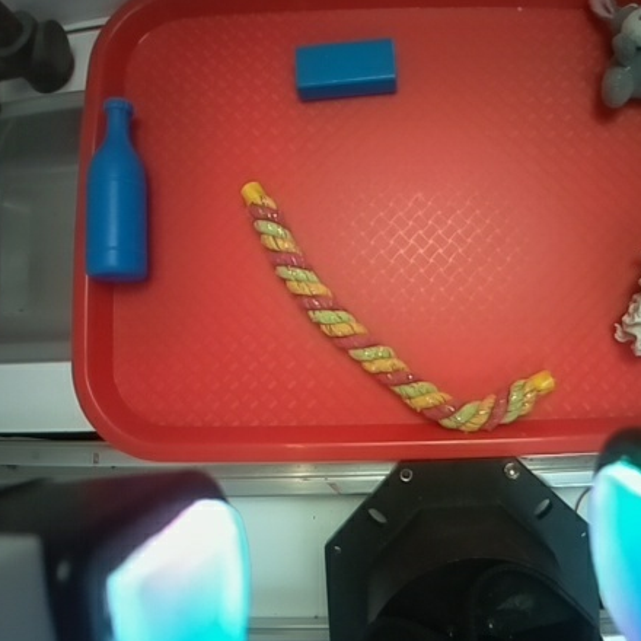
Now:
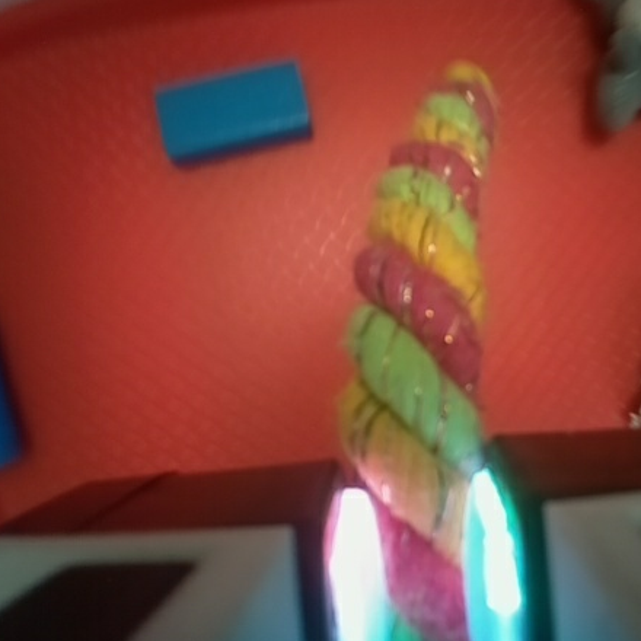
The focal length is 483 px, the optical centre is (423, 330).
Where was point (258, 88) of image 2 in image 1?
[364, 52]
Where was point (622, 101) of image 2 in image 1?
[619, 85]
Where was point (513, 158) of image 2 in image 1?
[537, 122]
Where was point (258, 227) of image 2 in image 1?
[348, 147]
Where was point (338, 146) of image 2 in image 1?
[412, 100]
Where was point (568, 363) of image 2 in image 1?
[567, 280]
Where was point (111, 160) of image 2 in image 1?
[256, 91]
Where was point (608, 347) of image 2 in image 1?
[601, 273]
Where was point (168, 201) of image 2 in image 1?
[289, 122]
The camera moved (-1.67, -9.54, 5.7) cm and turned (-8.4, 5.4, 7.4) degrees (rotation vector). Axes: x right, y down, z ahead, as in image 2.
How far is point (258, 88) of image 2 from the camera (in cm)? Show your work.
Same point in image 1: (364, 52)
Lens distortion: too large to triangulate
Depth: about 18.1 cm
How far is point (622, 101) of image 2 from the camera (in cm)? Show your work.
Same point in image 1: (619, 85)
Lens distortion: too large to triangulate
Depth: about 19.9 cm
